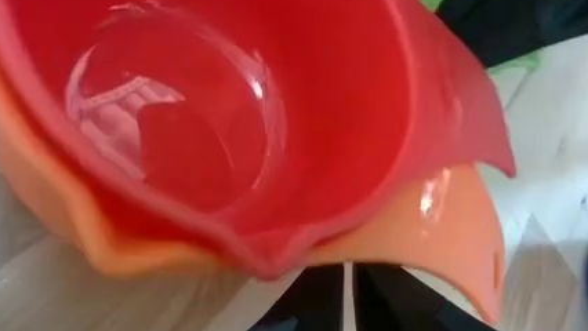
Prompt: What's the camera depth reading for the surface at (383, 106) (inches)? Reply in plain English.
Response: Looks like 3.8 in.

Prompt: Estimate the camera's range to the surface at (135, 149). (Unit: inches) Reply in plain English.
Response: 4.3 in.

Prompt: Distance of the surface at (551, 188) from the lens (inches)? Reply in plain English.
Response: I'd estimate 9.3 in.

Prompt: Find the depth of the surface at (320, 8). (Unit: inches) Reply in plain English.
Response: I'd estimate 4.1 in.

